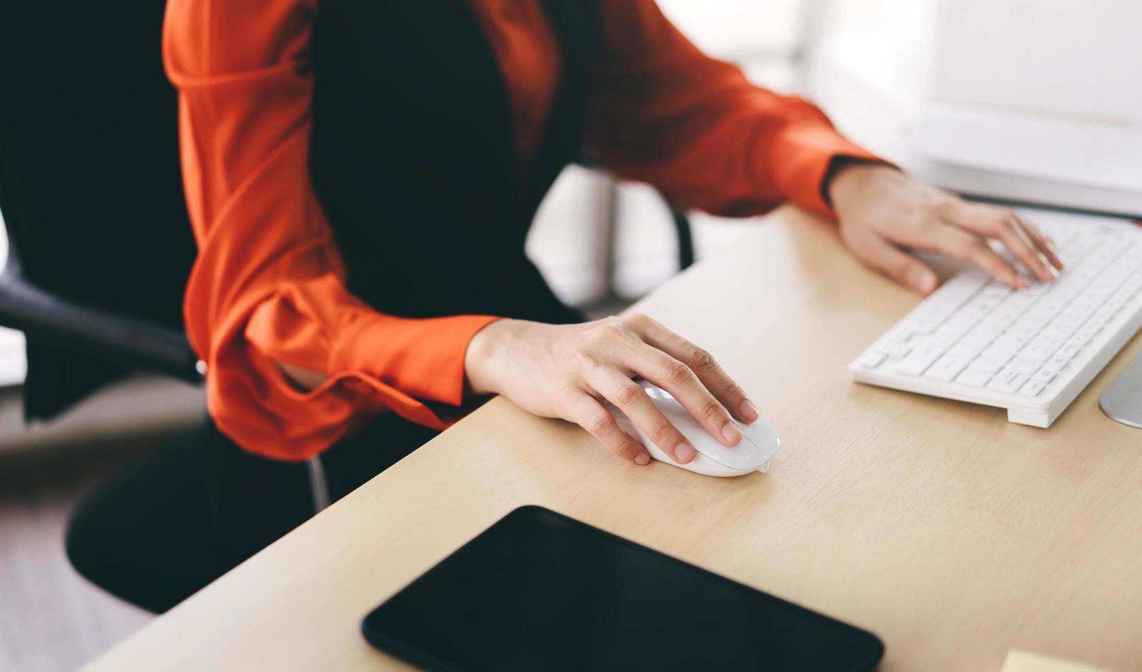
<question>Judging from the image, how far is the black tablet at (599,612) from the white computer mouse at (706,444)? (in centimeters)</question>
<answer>15.6 cm.</answer>
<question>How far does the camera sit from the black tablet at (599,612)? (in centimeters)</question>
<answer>80.5 cm.</answer>
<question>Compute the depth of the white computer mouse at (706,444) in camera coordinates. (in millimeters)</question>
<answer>922 mm.</answer>
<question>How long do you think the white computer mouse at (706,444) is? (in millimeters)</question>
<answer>102 mm.</answer>
